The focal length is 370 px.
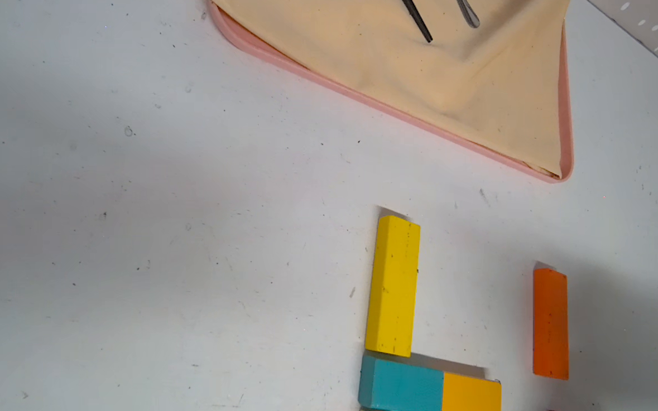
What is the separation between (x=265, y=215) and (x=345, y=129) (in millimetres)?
93

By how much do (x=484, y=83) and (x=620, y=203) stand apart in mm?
247

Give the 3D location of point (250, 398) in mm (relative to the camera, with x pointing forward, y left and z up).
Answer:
(208, 46, -105)

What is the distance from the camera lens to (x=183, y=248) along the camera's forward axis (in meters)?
0.210

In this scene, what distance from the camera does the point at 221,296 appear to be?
0.214 meters

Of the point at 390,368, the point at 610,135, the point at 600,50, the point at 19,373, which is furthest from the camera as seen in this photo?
the point at 600,50

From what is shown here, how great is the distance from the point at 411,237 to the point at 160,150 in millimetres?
176

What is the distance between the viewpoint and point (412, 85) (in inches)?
12.73

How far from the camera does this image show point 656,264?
1.572 feet

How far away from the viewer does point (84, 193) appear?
0.632 feet

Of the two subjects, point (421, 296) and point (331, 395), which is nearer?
point (331, 395)

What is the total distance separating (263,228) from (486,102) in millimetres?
244

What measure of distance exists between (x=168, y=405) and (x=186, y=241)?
3.29 inches

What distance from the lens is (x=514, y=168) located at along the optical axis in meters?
0.378

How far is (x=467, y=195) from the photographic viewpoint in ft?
1.111

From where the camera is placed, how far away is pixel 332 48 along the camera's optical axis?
29.1 centimetres

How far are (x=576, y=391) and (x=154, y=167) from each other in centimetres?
40.5

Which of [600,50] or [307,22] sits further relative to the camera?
[600,50]

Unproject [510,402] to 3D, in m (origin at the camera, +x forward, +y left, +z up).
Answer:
(0.307, -0.150, -0.154)

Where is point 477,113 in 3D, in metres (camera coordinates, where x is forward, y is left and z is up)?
(0.351, -0.131, 0.075)

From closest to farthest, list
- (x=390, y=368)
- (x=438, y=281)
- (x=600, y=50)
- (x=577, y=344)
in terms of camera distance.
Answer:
(x=390, y=368)
(x=438, y=281)
(x=577, y=344)
(x=600, y=50)

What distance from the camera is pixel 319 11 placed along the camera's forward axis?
11.60 inches

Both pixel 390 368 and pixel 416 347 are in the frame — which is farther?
pixel 416 347
